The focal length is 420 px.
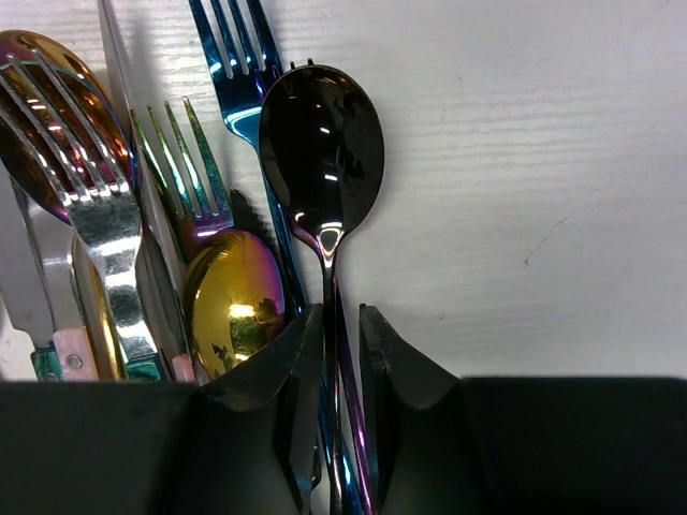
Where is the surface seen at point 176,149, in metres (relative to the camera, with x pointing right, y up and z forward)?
(-0.057, 0.037, 0.146)

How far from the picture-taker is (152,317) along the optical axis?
0.149m

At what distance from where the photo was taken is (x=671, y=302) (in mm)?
150

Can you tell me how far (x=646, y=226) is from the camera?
0.145 meters

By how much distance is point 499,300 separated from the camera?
0.153 meters

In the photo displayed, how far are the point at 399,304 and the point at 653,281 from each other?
0.295 feet

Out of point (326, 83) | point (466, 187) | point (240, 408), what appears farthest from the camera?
point (466, 187)

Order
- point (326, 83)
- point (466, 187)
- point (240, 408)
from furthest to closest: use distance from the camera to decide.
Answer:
point (466, 187) → point (326, 83) → point (240, 408)

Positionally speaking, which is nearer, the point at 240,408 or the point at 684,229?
the point at 240,408

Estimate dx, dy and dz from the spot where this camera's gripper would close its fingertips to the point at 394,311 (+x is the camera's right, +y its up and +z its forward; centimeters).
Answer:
(2.0, 0.0, 0.6)

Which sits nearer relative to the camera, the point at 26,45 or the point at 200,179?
the point at 26,45

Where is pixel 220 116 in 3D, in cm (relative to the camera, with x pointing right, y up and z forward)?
(-4.1, 4.8, 14.4)

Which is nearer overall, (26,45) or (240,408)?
(240,408)

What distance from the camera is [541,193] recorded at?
14.4cm

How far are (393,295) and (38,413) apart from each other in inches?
5.07

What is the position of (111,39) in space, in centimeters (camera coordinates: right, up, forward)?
(-7.5, 7.1, 13.7)

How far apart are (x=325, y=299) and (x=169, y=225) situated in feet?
0.201

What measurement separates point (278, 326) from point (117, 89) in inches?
3.75

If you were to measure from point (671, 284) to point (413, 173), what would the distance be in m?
0.100

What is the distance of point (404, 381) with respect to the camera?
0.080 m

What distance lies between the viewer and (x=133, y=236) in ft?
0.476

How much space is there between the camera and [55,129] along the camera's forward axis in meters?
0.128

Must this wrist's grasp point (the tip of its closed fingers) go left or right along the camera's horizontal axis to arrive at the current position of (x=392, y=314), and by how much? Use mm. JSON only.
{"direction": "right", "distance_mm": 19}

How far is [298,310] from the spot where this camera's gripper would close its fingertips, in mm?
15

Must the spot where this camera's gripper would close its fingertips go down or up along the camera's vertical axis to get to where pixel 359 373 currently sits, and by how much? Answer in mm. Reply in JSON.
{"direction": "down", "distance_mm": 24}

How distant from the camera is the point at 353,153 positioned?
129 millimetres

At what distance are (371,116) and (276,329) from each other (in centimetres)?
7.6
